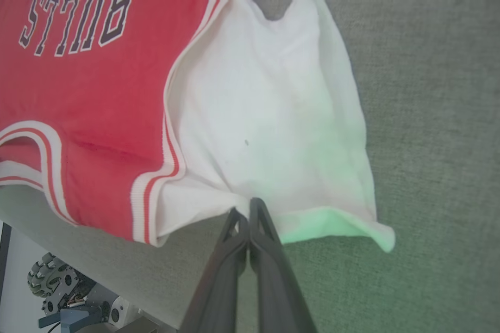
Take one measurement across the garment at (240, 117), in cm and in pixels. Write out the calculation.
Physical size ~ 11.6 cm
Endpoints: (169, 112), (364, 126)
Size in the image = sqrt((364 - 169)**2 + (126 - 112)**2) = 196 px
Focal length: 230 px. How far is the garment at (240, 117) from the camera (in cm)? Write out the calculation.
Distance from the camera = focal length * physical size / size in the image = 230 * 11.6 / 196 = 13.6 cm
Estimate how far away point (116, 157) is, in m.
0.158
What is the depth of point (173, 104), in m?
0.151
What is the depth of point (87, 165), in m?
0.156
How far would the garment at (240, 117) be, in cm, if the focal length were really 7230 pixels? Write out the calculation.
Distance from the camera = focal length * physical size / size in the image = 7230 * 11.6 / 196 = 427.9 cm
